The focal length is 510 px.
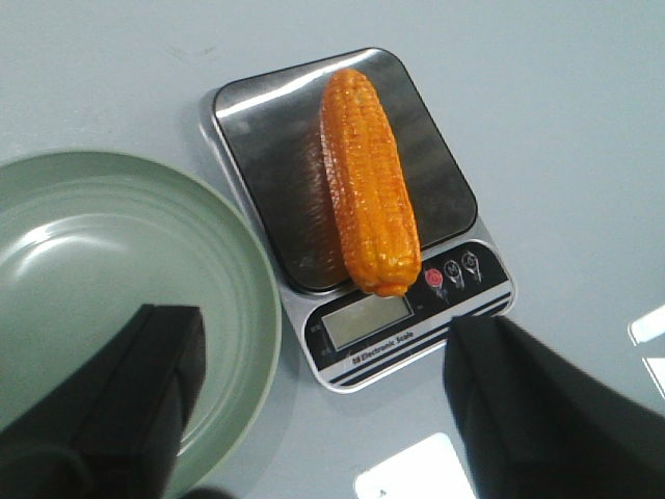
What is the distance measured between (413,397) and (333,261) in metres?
0.103

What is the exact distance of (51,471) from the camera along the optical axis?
66 mm

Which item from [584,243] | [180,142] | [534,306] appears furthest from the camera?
[584,243]

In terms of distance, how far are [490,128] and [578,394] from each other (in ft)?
1.168

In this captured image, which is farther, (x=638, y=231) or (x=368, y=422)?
(x=638, y=231)

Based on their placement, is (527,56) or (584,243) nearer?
(584,243)

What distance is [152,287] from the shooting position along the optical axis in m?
0.292

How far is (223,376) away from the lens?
28.4cm

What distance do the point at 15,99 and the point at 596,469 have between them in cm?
36.0

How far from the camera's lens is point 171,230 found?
0.303 metres

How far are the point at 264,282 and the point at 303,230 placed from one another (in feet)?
0.122

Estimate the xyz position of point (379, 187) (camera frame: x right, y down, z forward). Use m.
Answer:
(0.025, -0.021, 0.271)

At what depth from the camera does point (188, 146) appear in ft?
1.097

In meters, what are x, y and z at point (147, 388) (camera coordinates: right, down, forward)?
(-0.030, 0.026, 0.083)

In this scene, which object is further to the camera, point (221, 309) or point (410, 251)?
point (221, 309)

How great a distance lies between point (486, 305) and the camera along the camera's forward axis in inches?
12.73

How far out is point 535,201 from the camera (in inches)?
15.48

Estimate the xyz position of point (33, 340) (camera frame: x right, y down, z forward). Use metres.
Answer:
(-0.157, 0.060, 0.270)

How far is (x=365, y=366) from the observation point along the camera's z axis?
11.44 inches

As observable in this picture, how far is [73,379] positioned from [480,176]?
34.7 cm

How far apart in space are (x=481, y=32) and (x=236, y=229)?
0.287 metres

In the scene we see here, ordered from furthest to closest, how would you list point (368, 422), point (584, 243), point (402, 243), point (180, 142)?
point (584, 243), point (180, 142), point (368, 422), point (402, 243)

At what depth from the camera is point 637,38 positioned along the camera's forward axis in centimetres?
48.8
